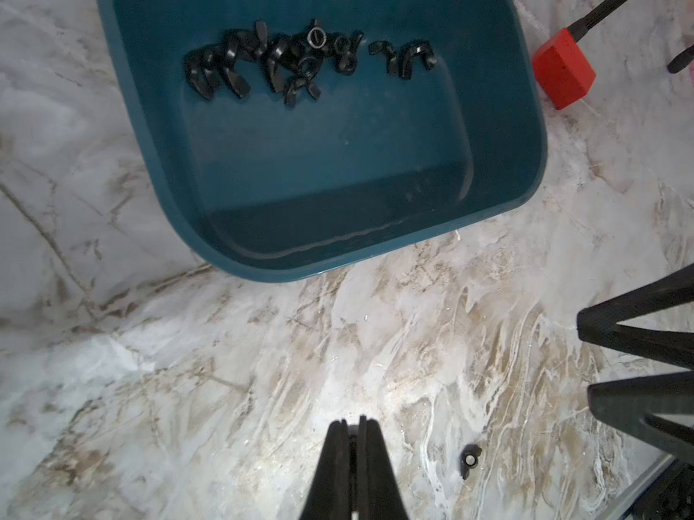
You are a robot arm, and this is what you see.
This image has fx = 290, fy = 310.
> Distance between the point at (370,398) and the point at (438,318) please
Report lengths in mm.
Just about 80 millimeters.
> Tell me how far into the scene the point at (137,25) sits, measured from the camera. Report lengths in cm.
Somewhere near 14.3 centimeters.
